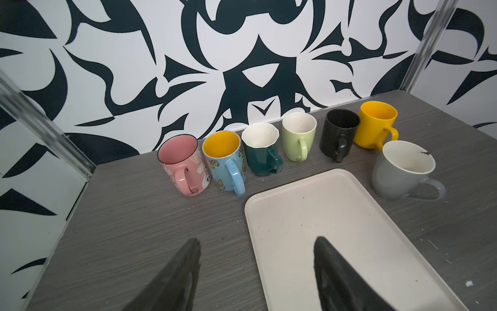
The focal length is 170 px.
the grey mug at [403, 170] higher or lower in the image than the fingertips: higher
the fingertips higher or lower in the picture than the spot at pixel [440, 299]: higher
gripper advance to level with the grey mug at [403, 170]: 19.7 cm
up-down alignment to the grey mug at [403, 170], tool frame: 8.4 cm down
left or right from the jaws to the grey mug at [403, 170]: right
